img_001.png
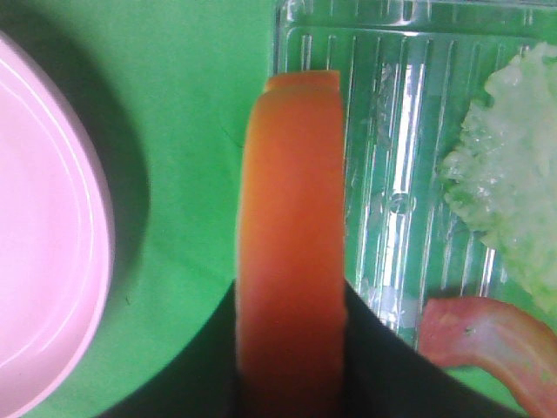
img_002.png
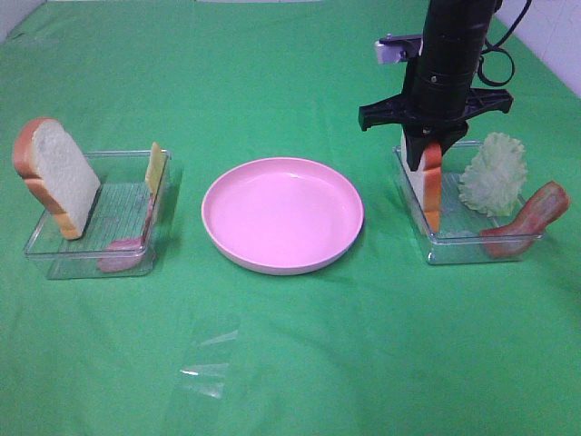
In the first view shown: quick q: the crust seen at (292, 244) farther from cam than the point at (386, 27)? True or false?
false
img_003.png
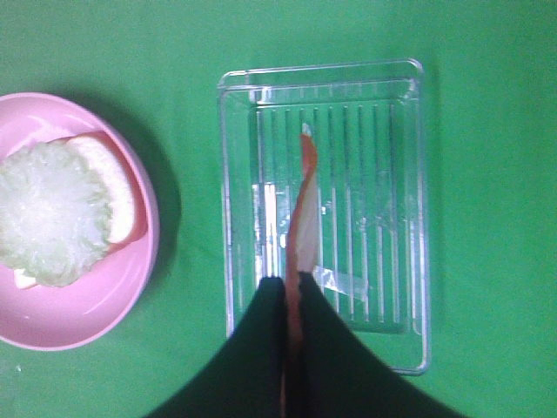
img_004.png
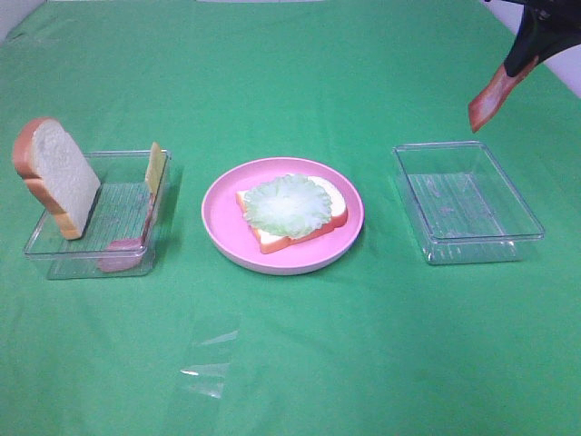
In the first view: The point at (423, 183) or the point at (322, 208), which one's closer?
the point at (322, 208)
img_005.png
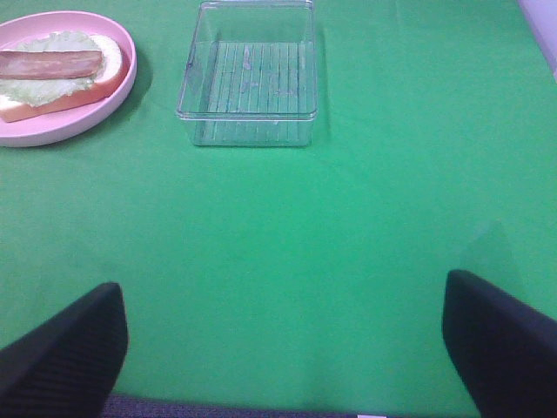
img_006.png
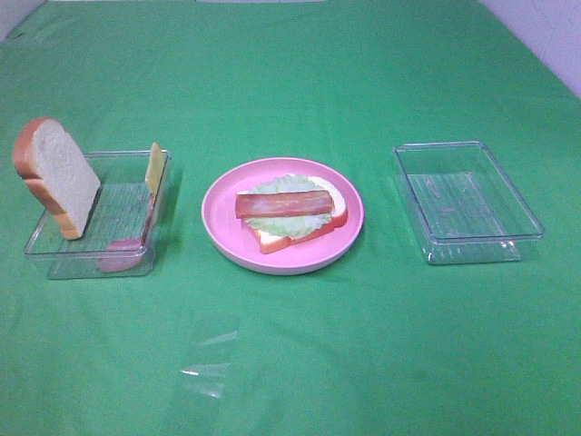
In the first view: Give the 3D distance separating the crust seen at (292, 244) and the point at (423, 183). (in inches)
about 6.2 in
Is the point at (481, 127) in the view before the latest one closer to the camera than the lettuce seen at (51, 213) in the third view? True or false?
false
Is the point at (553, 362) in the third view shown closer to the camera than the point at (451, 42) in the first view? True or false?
false
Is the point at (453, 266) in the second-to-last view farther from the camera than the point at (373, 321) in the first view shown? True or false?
true
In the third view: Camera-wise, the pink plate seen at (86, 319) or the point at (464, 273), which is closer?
the point at (464, 273)
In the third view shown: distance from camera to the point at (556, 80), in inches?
about 11.6 in
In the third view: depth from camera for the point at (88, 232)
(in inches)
about 13.7 in
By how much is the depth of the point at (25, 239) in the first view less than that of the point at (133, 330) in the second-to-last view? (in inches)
5.3 in
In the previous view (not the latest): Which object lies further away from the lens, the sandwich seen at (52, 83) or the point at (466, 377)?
the sandwich seen at (52, 83)
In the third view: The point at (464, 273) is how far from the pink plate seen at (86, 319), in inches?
about 11.9 in
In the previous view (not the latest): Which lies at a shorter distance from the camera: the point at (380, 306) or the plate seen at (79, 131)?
the point at (380, 306)
